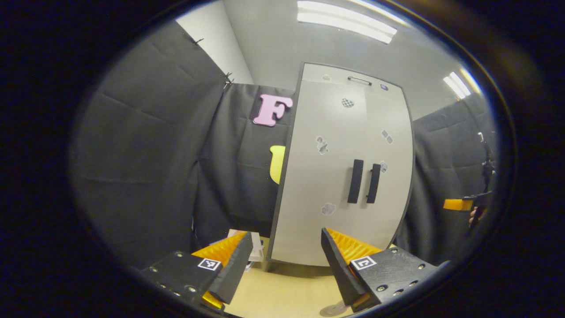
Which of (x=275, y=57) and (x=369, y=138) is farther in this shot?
(x=275, y=57)

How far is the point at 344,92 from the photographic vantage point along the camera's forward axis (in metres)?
0.498

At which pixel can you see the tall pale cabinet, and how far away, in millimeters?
(335, 145), 478 millimeters

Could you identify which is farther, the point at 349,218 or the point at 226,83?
the point at 226,83

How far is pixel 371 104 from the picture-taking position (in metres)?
0.485

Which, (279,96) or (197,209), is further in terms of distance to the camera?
(279,96)

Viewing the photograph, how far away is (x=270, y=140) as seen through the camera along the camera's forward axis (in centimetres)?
113.1

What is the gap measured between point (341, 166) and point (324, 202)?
0.158 meters

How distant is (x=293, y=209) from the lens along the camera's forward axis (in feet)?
1.628

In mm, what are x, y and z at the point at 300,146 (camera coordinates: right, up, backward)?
(65, 62, -503)

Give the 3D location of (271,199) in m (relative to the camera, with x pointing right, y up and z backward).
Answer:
(-0.086, -0.331, -1.050)

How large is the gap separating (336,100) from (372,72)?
2.140m

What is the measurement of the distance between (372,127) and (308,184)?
1.219 ft

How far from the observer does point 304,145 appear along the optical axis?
500 mm

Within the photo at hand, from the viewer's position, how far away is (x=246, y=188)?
1057 millimetres

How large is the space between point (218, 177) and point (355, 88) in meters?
1.134

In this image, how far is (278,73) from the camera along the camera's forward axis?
2234 mm

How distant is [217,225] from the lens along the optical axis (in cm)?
98.3
